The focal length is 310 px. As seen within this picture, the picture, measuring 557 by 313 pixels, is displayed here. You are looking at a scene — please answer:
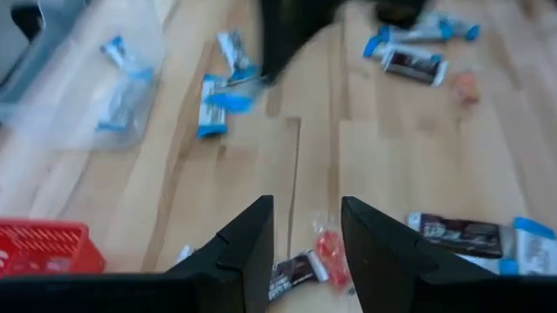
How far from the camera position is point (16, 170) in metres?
0.335

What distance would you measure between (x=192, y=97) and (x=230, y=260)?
0.345 metres

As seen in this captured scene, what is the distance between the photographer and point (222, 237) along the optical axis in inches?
2.86

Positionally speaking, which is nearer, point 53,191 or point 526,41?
point 53,191

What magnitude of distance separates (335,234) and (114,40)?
1.289 ft

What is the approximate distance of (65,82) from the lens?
0.401m

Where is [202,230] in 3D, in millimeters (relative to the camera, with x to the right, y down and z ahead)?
(-72, 69, 292)

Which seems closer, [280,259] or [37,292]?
[37,292]

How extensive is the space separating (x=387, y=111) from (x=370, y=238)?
0.999 ft

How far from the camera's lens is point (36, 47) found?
399 millimetres

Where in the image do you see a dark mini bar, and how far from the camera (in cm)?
(295, 266), 26.0 cm

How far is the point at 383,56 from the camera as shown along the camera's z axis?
0.392 meters

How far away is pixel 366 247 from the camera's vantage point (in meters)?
0.082

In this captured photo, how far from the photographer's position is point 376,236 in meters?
0.075

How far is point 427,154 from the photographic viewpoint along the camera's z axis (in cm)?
32.4

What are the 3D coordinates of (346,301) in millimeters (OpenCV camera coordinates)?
(56, 120, 255)

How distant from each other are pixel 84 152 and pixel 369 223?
0.356 metres

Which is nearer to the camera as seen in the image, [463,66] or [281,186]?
[281,186]
